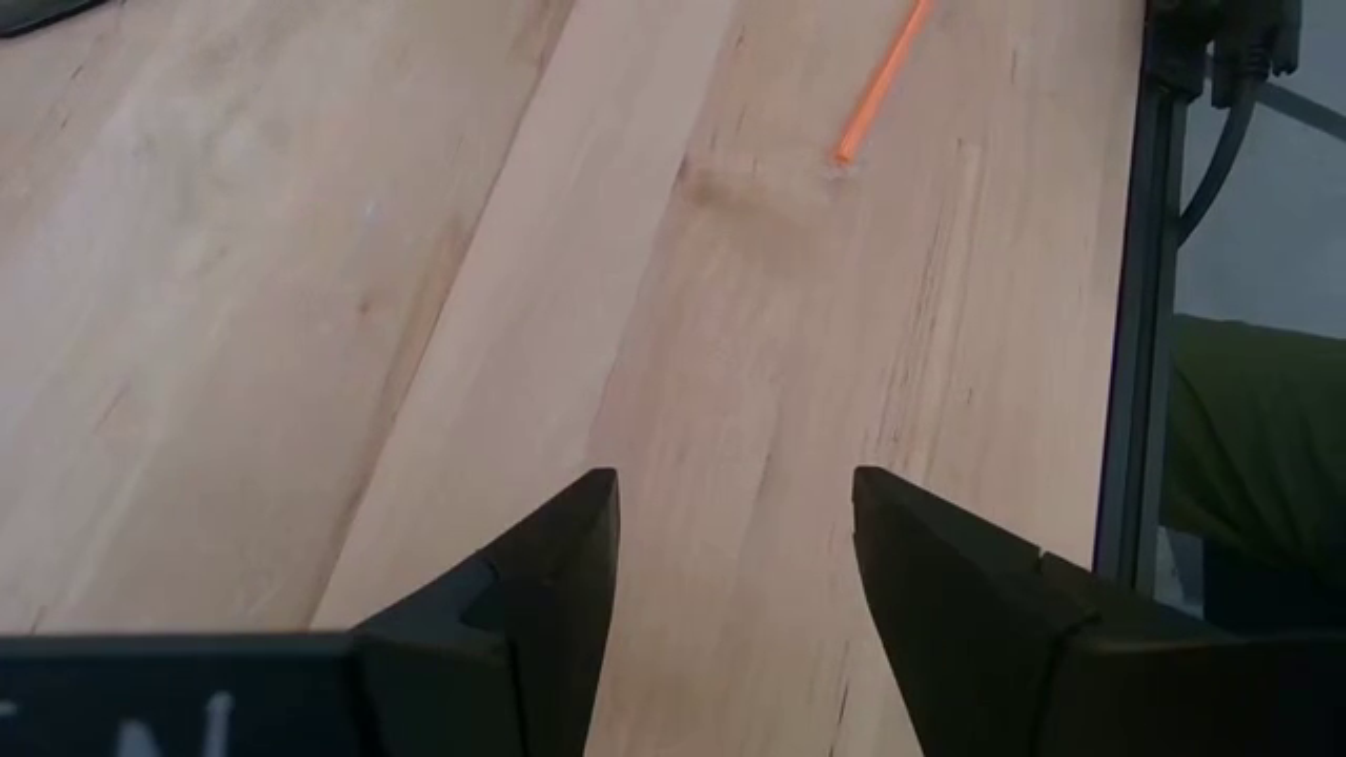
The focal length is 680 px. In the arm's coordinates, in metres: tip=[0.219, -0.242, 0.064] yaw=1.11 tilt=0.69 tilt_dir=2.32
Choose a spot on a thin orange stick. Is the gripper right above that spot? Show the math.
Thin orange stick: at (886, 74)
Where the gripper would land: (645, 534)
Error right in the picture ≈ 0.077 m
Error up in the picture ≈ 0.151 m
Picture right, in the arm's axes = (cos(yaw), sin(yaw)) = (cos(1.11), sin(1.11)) = (0.445, 0.896)
Picture up, in the arm's axes = (-sin(yaw), cos(yaw)) = (-0.896, 0.445)
Move = error right * picture right + error up * picture up = 0.077 * (0.445, 0.896) + 0.151 * (-0.896, 0.445) = (-0.101, 0.136) m
Goal = tip + move = (0.219, -0.242) + (-0.101, 0.136) = (0.118, -0.106) m
Distance to move = sqrt((-0.101)^2 + 0.136^2) = 0.169 m
Lined up (within 0.02 m)? 0.169 >= 0.02, so no
